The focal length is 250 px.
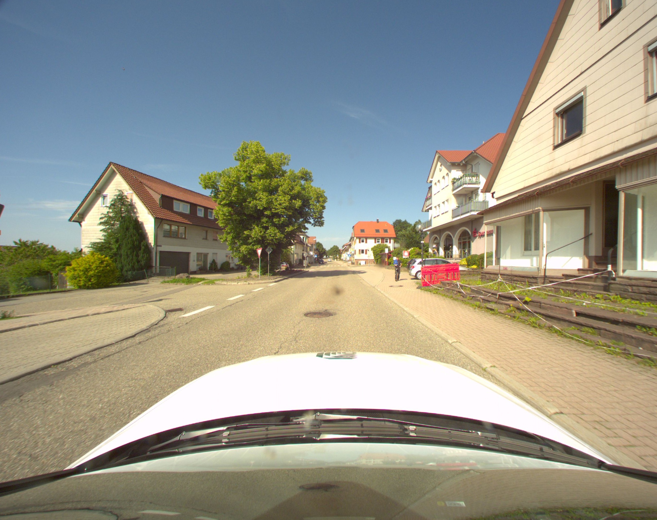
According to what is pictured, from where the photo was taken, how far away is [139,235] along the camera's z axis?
75.5ft

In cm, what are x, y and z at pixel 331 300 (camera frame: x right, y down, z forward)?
(-8, 164, 983)

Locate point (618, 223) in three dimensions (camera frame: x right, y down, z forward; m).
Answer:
(7.89, -0.96, 6.79)

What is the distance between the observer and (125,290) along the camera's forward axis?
16.4 meters

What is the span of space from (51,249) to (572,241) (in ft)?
181

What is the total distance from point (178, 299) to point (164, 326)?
18.5ft

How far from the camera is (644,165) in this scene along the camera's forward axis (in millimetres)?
5059

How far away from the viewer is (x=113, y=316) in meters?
7.18

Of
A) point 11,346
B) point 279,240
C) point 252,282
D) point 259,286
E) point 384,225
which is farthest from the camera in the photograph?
point 384,225

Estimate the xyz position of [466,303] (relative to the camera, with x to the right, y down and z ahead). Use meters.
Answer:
(4.18, 1.39, 7.73)

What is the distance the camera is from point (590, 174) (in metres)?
5.92

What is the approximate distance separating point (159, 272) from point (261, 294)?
59.2 feet

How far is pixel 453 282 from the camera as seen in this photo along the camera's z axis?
1063 cm

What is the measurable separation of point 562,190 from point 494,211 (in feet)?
9.93

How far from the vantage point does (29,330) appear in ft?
18.4

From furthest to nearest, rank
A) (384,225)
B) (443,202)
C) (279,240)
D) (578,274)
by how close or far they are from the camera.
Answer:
(384,225) → (443,202) → (279,240) → (578,274)

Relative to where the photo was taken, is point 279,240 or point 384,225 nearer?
point 279,240

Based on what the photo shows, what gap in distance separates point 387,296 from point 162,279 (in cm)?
2175

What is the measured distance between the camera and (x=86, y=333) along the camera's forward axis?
18.1ft

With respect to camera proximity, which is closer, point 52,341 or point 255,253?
point 52,341

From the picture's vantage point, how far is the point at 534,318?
5291 mm

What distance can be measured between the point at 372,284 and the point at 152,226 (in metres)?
21.6

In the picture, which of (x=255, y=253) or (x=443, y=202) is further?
(x=443, y=202)
